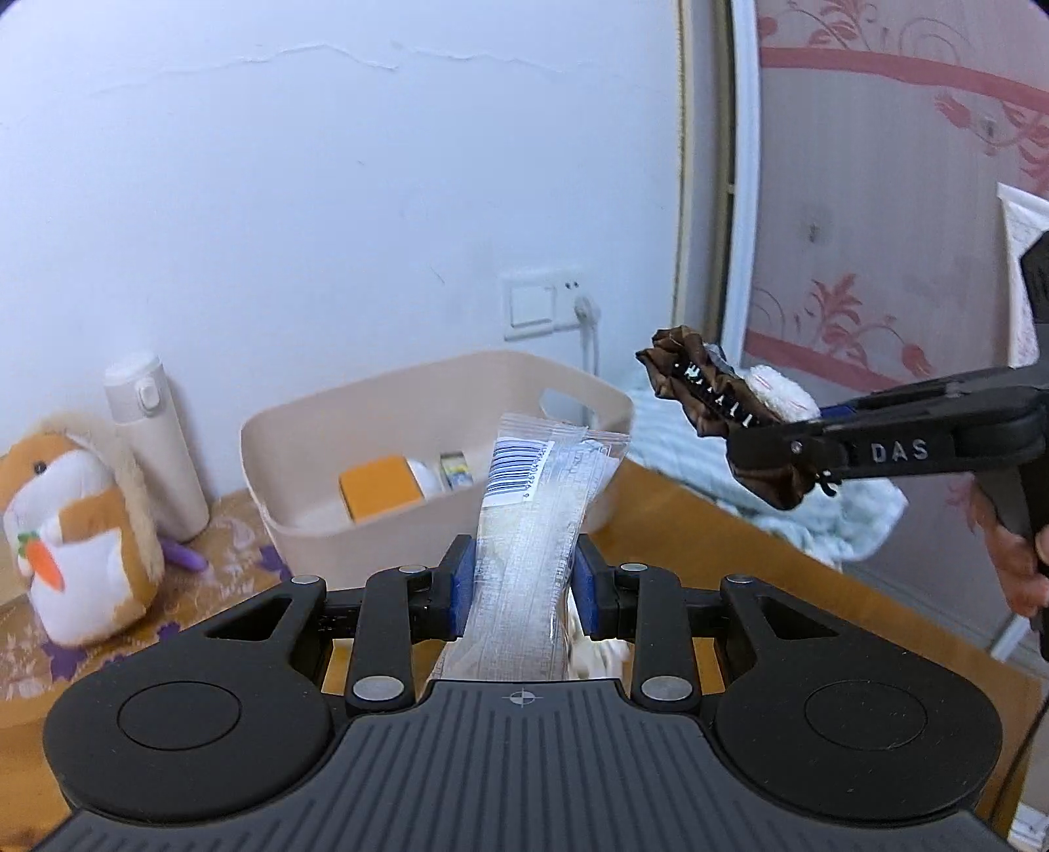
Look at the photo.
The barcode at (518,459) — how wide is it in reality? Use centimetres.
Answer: 1.7 centimetres
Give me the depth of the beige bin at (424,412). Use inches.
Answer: 19.1 inches
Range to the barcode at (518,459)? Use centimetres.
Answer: 16.4 centimetres
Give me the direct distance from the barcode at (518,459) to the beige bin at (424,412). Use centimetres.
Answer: 33.5 centimetres
